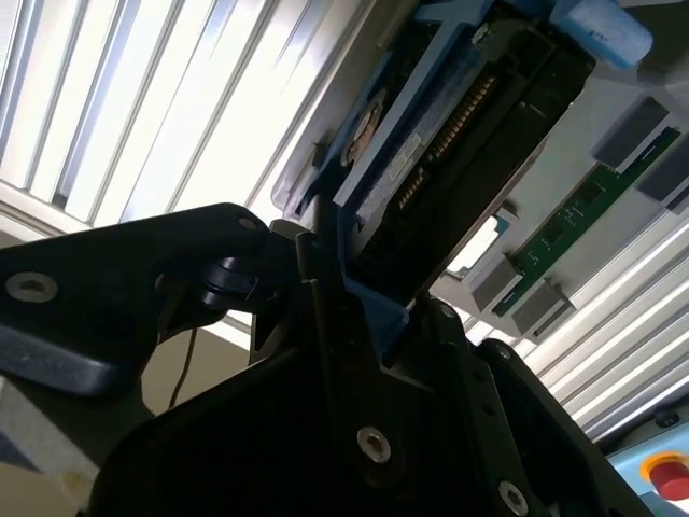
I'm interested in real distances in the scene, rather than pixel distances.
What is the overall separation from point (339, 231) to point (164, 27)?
0.166 meters

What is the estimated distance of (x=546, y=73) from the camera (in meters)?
0.098

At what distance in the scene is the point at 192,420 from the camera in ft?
0.208

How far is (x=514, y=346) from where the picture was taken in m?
0.317

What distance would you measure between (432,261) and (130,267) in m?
0.072

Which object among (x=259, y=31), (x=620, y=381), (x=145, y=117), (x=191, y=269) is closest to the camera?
(x=191, y=269)

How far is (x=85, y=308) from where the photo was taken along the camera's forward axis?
0.068 m

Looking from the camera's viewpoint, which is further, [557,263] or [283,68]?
[557,263]

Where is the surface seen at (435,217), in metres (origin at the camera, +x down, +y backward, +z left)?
(-0.011, -0.111, -0.024)

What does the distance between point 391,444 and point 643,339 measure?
1.094 ft

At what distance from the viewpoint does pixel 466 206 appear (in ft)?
0.355

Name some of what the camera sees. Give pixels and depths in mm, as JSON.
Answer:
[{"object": "ribbed table", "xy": [129, 97], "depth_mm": 234}, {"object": "disk", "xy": [463, 130], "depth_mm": 105}]

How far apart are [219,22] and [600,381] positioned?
0.367 meters

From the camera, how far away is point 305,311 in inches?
3.56

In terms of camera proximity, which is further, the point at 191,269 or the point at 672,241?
the point at 672,241

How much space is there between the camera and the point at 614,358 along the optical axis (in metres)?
0.325

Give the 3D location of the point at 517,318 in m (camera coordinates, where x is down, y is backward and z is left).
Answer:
(0.041, -0.285, -0.116)

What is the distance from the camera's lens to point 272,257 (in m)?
0.109
